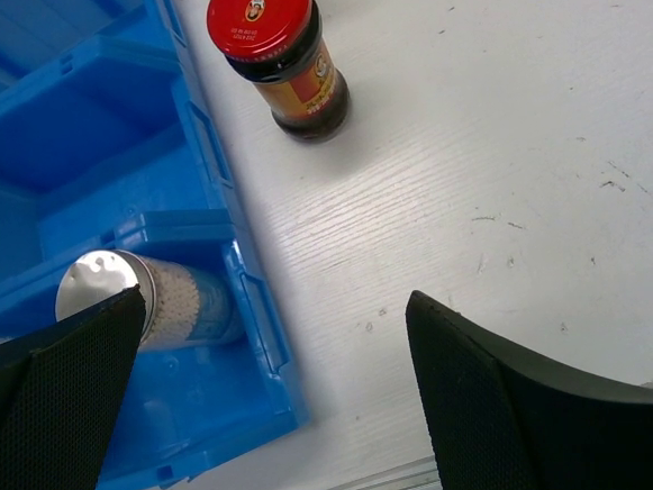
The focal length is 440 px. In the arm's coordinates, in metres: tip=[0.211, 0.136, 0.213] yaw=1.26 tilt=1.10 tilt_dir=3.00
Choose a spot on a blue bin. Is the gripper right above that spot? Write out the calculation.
Blue bin: at (97, 153)
Spot straight below the gripper: (372, 321)
Gap right in the image ≈ -0.257 m
Gap up in the image ≈ 0.161 m
Image right, in the arm's axes = (cos(yaw), sin(yaw)) = (cos(1.26), sin(1.26)) = (0.306, 0.952)
Image up, in the arm's axes = (-sin(yaw), cos(yaw)) = (-0.952, 0.306)
Move = gap right × image right + gap up × image up = -0.257 × (0.306, 0.952) + 0.161 × (-0.952, 0.306) = (-0.232, -0.195) m
Target = tip + move = (0.211, 0.136) + (-0.232, -0.195) = (-0.021, -0.059) m
Distance to move = √((-0.232)² + (-0.195)²) = 0.303 m
Lined up (within 0.02 m)? 0.303 ≥ 0.02, so no
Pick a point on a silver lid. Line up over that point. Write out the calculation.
Silver lid: at (102, 273)
Spot straight below the gripper: (372, 321)
Gap right in the image ≈ -0.118 m
Gap up in the image ≈ 0.020 m
Image right, in the arm's axes = (cos(yaw), sin(yaw)) = (cos(1.26), sin(1.26)) = (0.306, 0.952)
Image up, in the arm's axes = (-sin(yaw), cos(yaw)) = (-0.952, 0.306)
Move = gap right × image right + gap up × image up = -0.118 × (0.306, 0.952) + 0.020 × (-0.952, 0.306) = (-0.055, -0.106) m
Target = tip + move = (0.211, 0.136) + (-0.055, -0.106) = (0.156, 0.030) m
Distance to move = √((-0.055)² + (-0.106)²) = 0.119 m
Lined up before the move (within 0.02 m)? 0.119 ≥ 0.02, so no
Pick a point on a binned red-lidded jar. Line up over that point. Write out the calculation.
Binned red-lidded jar: at (264, 18)
Spot straight below the gripper: (372, 321)
Gap right in the image ≈ -0.036 m
Gap up in the image ≈ 0.170 m
Image right, in the arm's axes = (cos(yaw), sin(yaw)) = (cos(1.26), sin(1.26)) = (0.306, 0.952)
Image up, in the arm's axes = (-sin(yaw), cos(yaw)) = (-0.952, 0.306)
Move = gap right × image right + gap up × image up = -0.036 × (0.306, 0.952) + 0.170 × (-0.952, 0.306) = (-0.173, 0.018) m
Target = tip + move = (0.211, 0.136) + (-0.173, 0.018) = (0.038, 0.154) m
Distance to move = √((-0.173)² + 0.018²) = 0.174 m
Lined up before the move (within 0.02 m)? 0.174 ≥ 0.02, so no
